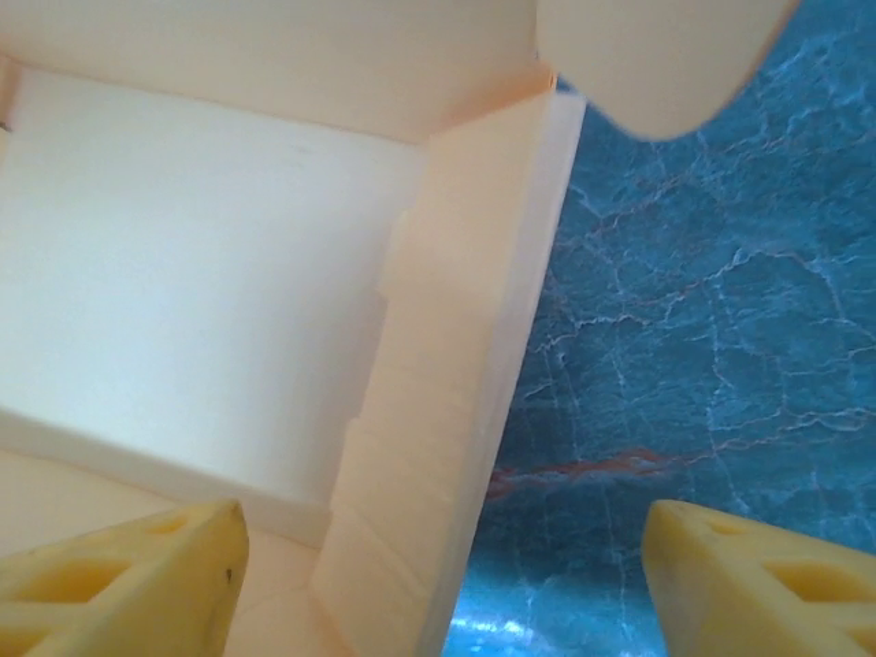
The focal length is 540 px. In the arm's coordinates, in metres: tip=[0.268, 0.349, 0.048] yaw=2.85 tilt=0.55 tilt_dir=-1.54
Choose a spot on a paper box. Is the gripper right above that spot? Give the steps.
Paper box: at (281, 208)
Going straight down, the gripper lands at: (445, 525)
Gap right in the image ≈ -0.046 m
Gap up in the image ≈ 0.067 m
Image right, in the arm's axes = (cos(yaw), sin(yaw)) = (cos(2.85), sin(2.85)) = (-0.958, 0.287)
Image up, in the arm's axes = (-sin(yaw), cos(yaw)) = (-0.287, -0.958)
Move = gap right × image right + gap up × image up = -0.046 × (-0.958, 0.287) + 0.067 × (-0.287, -0.958) = (0.025, -0.077) m
Goal = tip + move = (0.268, 0.349) + (0.025, -0.077) = (0.293, 0.272) m
Distance to move = √(0.025² + (-0.077)²) = 0.081 m
Lined up (within 0.02 m)? 0.081 ≥ 0.02, so no
